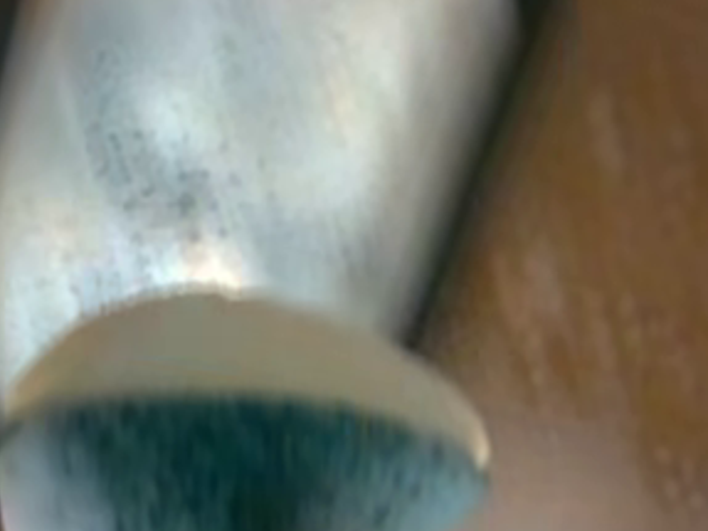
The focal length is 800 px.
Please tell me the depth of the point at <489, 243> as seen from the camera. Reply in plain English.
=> The point at <489, 243> appears at a camera distance of 342 millimetres.
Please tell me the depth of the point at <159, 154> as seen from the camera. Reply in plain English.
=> The point at <159, 154> appears at a camera distance of 314 millimetres.
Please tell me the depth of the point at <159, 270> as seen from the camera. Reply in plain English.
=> The point at <159, 270> appears at a camera distance of 320 millimetres.
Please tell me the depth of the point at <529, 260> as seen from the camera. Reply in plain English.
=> The point at <529, 260> appears at a camera distance of 345 millimetres.
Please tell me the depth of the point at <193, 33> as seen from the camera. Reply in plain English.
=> The point at <193, 33> appears at a camera distance of 310 millimetres.
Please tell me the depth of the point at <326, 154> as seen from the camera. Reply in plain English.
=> The point at <326, 154> appears at a camera distance of 323 millimetres.
